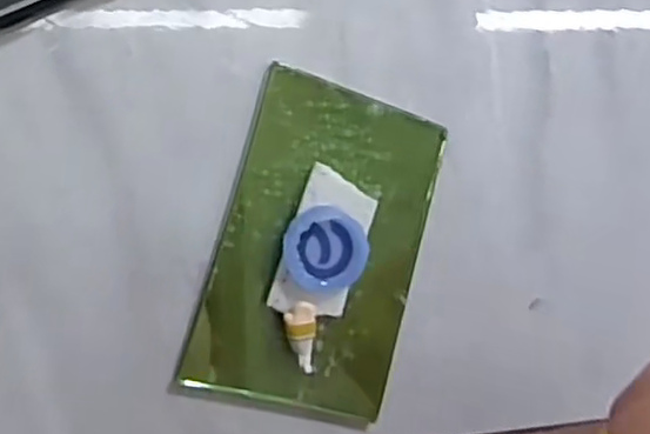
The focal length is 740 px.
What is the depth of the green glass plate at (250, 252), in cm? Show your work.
Edges: (365, 95), (270, 406)
True size ≈ 10.5 cm
Size in the image = √((365 − 270)² + (406 − 95)²) = 325 px
Depth = focal length × true size ÷ size in the image = 740 × 10.5 ÷ 325 = 23.9 cm
